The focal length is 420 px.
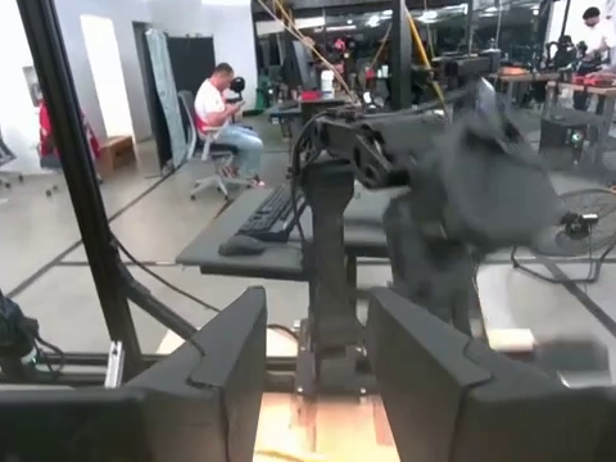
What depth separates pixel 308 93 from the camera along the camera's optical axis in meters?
3.85

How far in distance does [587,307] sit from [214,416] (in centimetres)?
291.0

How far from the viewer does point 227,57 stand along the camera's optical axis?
5.18 metres

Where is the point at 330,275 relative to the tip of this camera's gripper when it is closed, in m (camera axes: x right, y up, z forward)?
(0.031, -0.049, 0.538)

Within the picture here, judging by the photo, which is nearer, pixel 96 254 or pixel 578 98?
pixel 96 254

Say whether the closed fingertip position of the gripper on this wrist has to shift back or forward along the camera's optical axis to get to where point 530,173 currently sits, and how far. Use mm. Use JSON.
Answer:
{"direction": "forward", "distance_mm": 135}

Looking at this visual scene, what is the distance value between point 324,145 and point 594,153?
17.022ft

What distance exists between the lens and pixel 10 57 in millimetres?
4489

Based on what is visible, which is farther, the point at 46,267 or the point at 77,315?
the point at 46,267

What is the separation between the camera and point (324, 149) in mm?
530

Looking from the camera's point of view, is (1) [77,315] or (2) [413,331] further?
(1) [77,315]

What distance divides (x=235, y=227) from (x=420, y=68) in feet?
2.18

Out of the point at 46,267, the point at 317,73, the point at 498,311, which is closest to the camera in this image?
the point at 498,311

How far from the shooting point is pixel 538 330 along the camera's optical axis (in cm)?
227.6

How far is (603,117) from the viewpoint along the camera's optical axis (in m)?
4.61

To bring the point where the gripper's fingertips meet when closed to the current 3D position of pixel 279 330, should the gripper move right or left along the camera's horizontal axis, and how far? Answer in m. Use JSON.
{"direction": "left", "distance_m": 0.067}

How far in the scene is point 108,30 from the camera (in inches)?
200.07

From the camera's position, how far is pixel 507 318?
2.38 meters

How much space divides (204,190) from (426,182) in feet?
15.65

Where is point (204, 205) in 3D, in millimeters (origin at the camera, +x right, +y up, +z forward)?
(-1108, 267, 4374)

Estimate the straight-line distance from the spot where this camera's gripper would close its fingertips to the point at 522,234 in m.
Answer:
0.18

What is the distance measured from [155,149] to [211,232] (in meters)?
4.96

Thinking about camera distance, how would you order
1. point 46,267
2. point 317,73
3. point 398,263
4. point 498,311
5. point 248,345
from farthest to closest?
1. point 317,73
2. point 46,267
3. point 498,311
4. point 398,263
5. point 248,345

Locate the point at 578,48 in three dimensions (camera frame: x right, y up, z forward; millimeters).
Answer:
(3117, 2117, 4999)

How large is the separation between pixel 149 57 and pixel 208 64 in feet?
2.54

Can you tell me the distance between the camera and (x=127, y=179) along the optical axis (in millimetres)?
5475

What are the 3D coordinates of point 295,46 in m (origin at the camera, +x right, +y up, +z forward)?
(-0.128, 1.851, 4.176)
